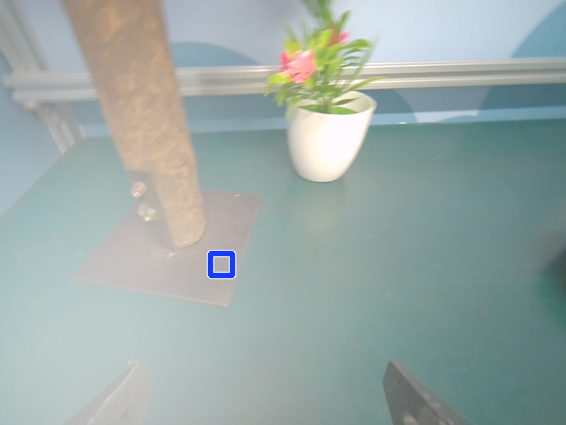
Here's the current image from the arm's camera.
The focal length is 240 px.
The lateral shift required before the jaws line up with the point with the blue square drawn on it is 4.0 cm left.
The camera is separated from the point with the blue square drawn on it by 20.7 cm.
